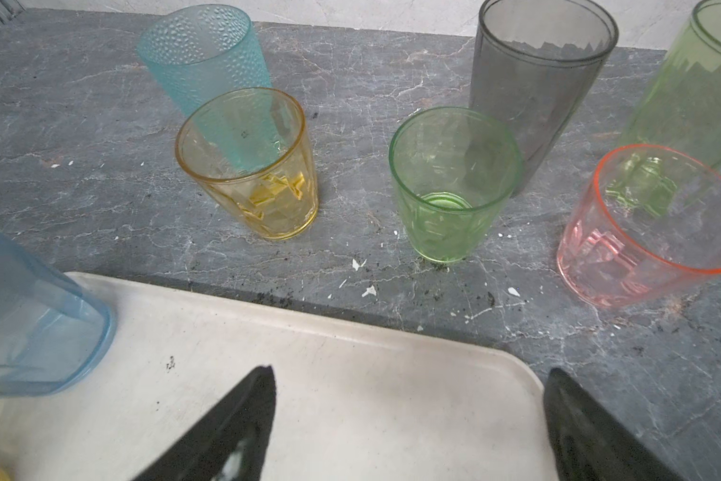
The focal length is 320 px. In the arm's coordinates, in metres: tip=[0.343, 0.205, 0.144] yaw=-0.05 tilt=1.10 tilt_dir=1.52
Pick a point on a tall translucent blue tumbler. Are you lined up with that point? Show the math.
Tall translucent blue tumbler: pixel (44, 328)
Going straight down, the gripper lands at: (406, 416)
Offset right in the picture ≈ -0.206 m
Offset up in the picture ≈ 0.039 m
Picture right, in the arm's axes = (cos(yaw), sin(yaw)) = (cos(-0.05), sin(-0.05)) = (0.999, -0.050)
Picture up, in the arm's axes = (-sin(yaw), cos(yaw)) = (0.050, 0.999)
Move = offset right · picture right + offset up · picture up = -0.206 · (0.999, -0.050) + 0.039 · (0.050, 0.999) = (-0.204, 0.049) m
Goal = tip + move = (0.343, 0.205) + (-0.204, 0.049) = (0.139, 0.254) m
Length of the move = √((-0.204)² + 0.049²) = 0.210 m
Lined up (within 0.02 m)? 0.210 ≥ 0.02, so no
